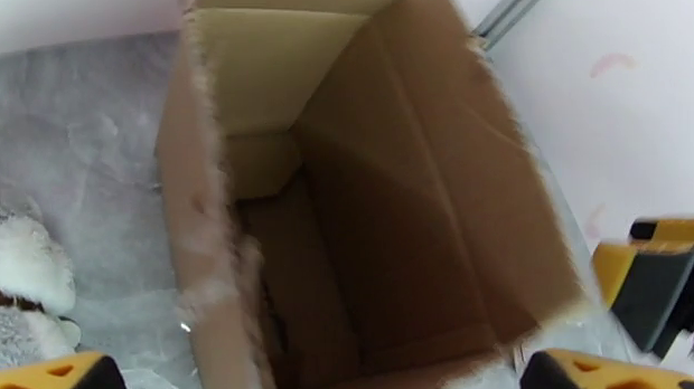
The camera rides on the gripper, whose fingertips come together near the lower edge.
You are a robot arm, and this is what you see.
The straight-line distance between the gripper tips and the box at x=428, y=171 is 21 cm.
